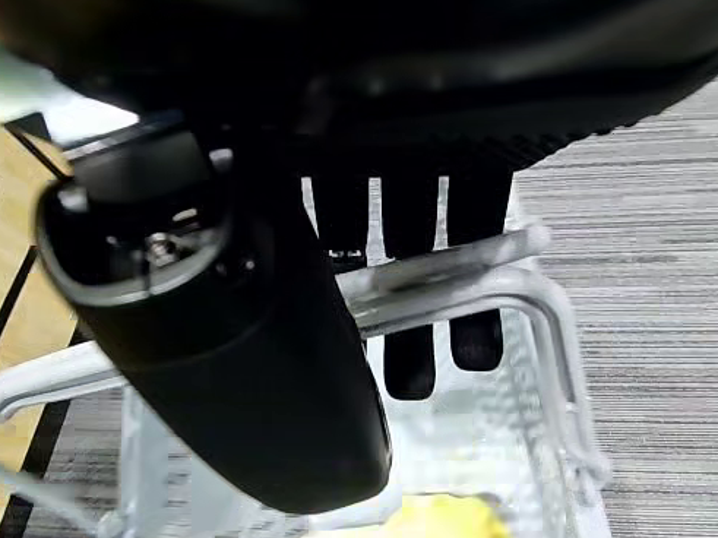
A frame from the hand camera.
Work out how far pixel x=623, y=516 is from the camera's viewpoint. Report lengths in metres. Return JSON. Answer: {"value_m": 0.487}
Is the distance from the camera to pixel x=212, y=509 greater than the distance to pixel x=345, y=446? Return JSON. Answer: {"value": true}
Please report the distance between the lens and pixel x=65, y=459. Report lengths in metres. Return JSON. Answer: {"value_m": 0.656}
Estimate how far from the lens pixel x=177, y=411 is. Report lengths in metres. Return JSON. Answer: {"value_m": 0.064}
